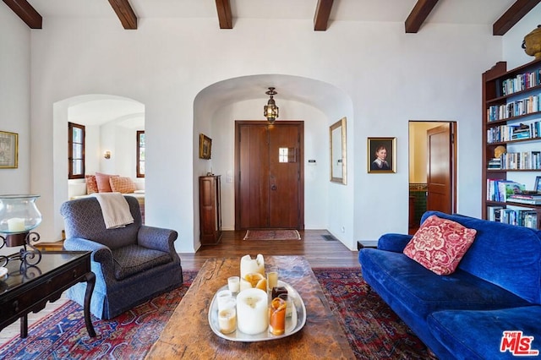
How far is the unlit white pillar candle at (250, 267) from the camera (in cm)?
173.1
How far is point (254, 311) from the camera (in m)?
1.275
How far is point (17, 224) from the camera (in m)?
1.678
